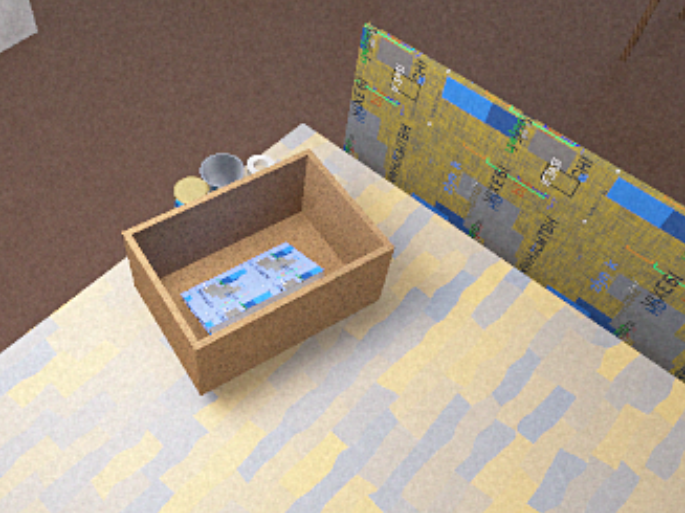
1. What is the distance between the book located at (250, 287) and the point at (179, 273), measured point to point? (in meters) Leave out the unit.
0.17
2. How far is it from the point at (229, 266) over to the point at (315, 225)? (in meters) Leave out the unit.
0.19
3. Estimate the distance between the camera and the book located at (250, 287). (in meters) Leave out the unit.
1.27
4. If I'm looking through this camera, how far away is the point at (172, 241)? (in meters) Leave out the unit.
1.28
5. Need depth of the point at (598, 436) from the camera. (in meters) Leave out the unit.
1.27
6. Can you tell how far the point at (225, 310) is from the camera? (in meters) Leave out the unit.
1.22
